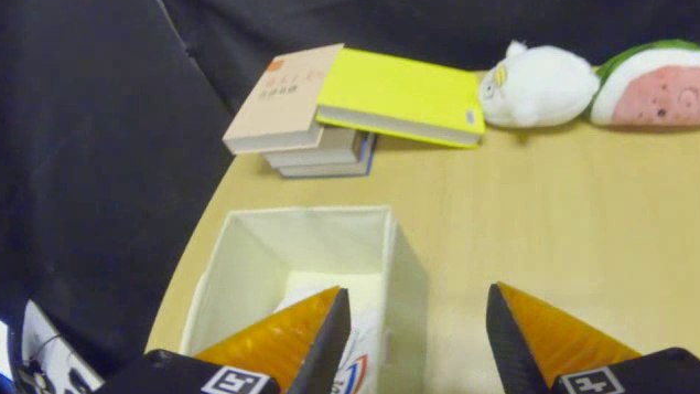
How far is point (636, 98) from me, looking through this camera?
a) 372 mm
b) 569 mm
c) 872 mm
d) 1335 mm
a
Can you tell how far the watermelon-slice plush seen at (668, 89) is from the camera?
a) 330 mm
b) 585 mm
a
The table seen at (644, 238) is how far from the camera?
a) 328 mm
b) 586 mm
a
